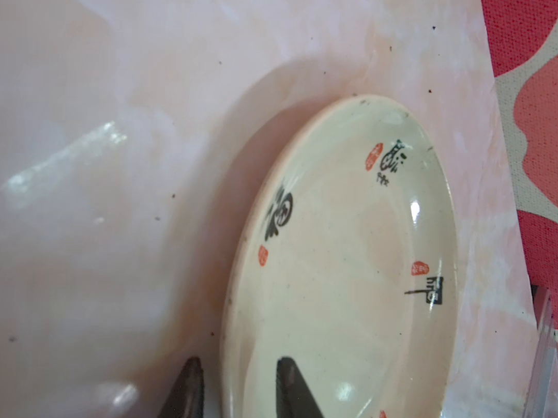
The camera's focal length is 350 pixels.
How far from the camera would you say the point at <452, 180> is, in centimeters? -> 23.7 centimeters or so.
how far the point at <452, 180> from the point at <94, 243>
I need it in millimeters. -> roughly 223 millimeters
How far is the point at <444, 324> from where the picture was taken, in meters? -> I'd estimate 0.191 meters.
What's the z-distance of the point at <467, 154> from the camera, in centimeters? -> I'd estimate 25.6 centimeters.
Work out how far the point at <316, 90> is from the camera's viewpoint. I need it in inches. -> The camera is 5.2 inches from the point at <316, 90>.
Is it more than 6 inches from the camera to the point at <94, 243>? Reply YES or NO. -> NO
